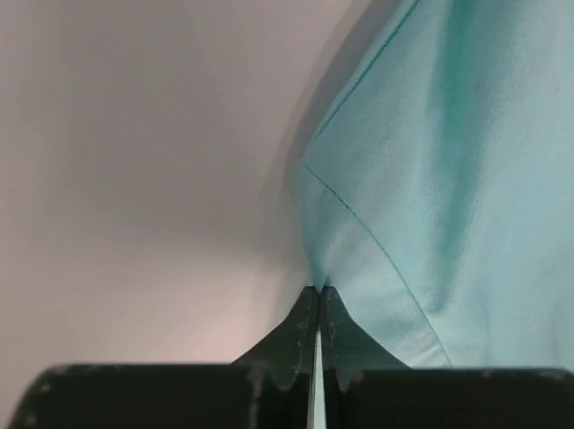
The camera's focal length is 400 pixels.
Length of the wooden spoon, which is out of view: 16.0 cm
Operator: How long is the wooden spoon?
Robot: The wooden spoon is 16.0 cm long.
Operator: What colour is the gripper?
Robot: Black
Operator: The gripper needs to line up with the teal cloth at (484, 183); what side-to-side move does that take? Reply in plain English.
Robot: To be in line with the teal cloth at (484, 183), the fingertips should slide 65 mm right.
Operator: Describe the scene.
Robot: A smooth, pale surface fills the left side of the view, and a light teal cloth with visible seam lines lies on the right. A dark gripper comes in from the bottom, with its tips together at the cloth's edge.
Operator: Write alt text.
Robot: A gripper's closed tips touch the edge of a light teal cloth lying on a pale surface.
